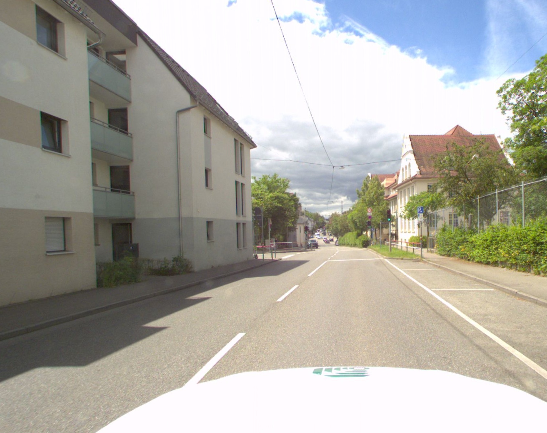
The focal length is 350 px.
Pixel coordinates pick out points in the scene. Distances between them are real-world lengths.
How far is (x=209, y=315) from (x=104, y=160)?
13.9 meters

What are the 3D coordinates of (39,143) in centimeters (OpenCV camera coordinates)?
(-611, -190, 1085)

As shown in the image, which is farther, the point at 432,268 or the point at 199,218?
the point at 199,218

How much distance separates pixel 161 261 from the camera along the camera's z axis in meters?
16.5

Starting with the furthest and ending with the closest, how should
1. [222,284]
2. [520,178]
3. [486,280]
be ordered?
[520,178] → [222,284] → [486,280]

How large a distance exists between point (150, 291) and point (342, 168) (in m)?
26.4

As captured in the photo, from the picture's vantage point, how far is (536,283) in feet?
28.0

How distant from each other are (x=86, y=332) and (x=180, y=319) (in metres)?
1.55

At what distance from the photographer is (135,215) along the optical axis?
19.0 m

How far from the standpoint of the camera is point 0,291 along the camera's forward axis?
9.57 meters

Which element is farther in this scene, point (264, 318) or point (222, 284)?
point (222, 284)

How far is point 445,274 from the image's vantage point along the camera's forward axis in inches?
516

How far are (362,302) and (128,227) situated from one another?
16.9 m

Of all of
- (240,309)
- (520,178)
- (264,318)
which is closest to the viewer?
(264,318)

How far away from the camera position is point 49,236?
37.1 feet

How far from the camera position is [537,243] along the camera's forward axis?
10272mm

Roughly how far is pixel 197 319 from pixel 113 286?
644cm

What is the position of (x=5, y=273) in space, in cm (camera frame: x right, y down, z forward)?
(-631, 141, 974)

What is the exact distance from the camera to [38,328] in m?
7.40

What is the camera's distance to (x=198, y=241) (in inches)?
736

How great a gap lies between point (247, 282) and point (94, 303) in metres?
5.13

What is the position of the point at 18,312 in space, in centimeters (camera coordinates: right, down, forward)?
(-538, 209, 861)

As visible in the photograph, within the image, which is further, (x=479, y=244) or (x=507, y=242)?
(x=479, y=244)
